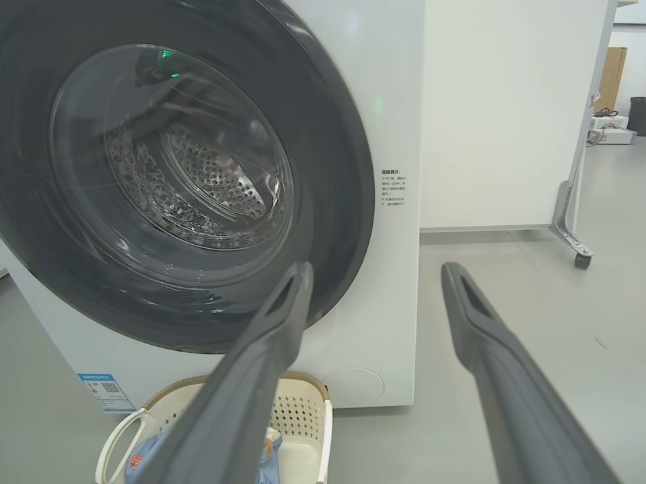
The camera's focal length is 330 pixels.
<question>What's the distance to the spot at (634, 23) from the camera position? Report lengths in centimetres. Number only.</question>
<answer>227.2</answer>
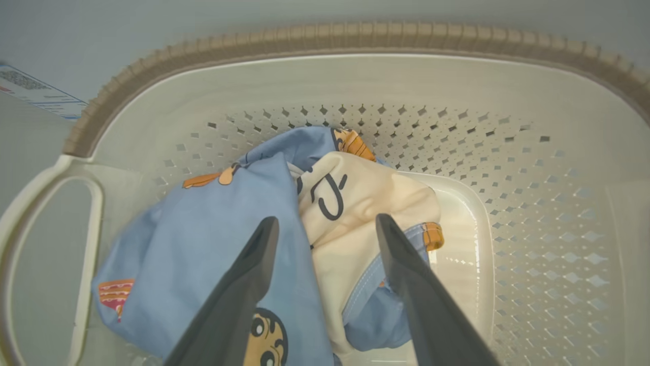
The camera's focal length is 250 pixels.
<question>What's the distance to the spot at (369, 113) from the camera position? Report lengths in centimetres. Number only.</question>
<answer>15.3</answer>
